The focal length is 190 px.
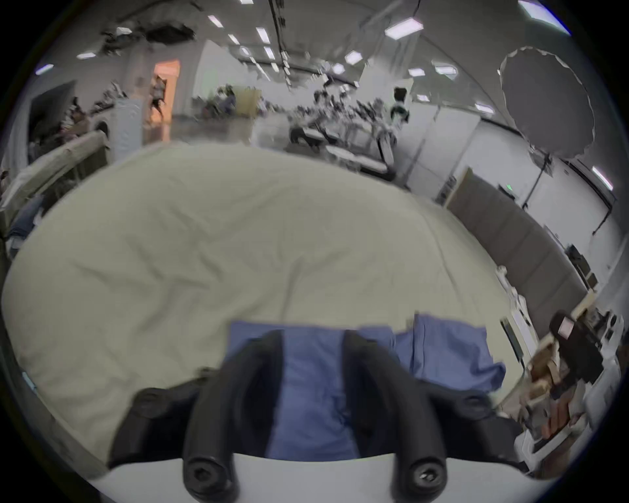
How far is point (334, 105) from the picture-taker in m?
3.007

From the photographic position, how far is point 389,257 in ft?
1.336

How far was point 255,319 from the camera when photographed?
214 millimetres

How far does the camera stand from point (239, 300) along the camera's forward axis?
0.226m

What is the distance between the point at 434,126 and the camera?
7.765ft

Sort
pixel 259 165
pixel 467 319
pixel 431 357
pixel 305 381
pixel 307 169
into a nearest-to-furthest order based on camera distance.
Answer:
pixel 305 381 → pixel 431 357 → pixel 467 319 → pixel 259 165 → pixel 307 169

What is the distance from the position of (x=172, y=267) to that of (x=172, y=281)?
0.026 m

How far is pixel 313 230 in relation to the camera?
0.397 meters

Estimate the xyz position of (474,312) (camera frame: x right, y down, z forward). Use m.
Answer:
(0.417, 0.158, 0.352)

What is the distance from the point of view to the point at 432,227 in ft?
2.247

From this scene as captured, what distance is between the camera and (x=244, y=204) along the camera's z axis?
0.401 meters

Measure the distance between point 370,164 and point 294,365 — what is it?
2.609m

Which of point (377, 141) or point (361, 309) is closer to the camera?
point (361, 309)

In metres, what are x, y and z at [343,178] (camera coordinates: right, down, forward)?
(0.127, -0.329, 0.781)

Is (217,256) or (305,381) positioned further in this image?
(217,256)

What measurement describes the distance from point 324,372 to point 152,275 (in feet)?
0.873

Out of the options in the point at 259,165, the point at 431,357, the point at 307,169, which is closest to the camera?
the point at 431,357

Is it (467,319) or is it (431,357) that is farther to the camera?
(467,319)

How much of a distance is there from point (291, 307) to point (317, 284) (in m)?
0.062

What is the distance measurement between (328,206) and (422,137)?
3.603 m

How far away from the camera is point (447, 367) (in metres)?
0.211

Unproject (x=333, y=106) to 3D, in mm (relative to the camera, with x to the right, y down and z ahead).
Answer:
(369, -2926, 2966)

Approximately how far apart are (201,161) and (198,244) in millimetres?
479
